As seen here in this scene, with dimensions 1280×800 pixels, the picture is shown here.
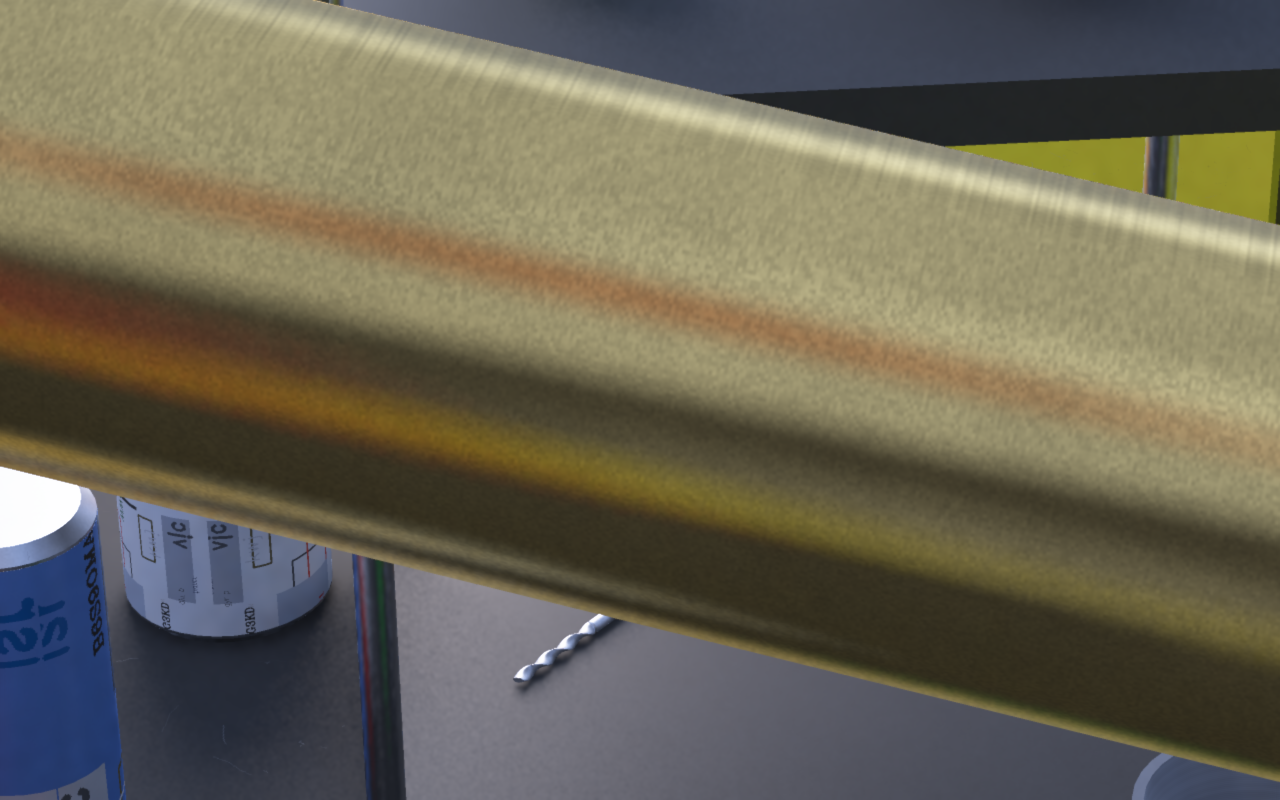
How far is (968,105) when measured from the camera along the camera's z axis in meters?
0.932

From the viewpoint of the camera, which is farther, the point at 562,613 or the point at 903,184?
the point at 562,613

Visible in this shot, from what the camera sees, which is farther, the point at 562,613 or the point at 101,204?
the point at 562,613

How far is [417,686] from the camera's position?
115.7 centimetres

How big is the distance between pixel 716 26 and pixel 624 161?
50.4 centimetres

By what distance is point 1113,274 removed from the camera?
1.490ft

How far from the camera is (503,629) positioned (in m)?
1.183

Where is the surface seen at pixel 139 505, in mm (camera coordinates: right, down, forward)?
(-155, 33, 1189)

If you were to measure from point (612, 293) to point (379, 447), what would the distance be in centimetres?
3.4

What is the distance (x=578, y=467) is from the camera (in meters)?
0.455

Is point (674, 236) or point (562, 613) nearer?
point (674, 236)

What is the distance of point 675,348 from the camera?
17.75 inches

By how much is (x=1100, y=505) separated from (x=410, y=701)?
718mm

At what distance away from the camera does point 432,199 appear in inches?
17.92

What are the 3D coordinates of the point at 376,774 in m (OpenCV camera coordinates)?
(-0.069, 0.098, 1.011)

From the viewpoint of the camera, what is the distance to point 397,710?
3.291ft

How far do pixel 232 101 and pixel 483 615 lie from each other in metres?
0.736

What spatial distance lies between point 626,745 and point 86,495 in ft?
0.621

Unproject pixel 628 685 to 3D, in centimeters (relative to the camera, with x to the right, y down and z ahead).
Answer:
(-0.3, 8.6, 115.6)

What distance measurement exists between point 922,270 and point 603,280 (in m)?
0.038

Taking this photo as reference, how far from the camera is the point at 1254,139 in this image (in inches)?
136.47
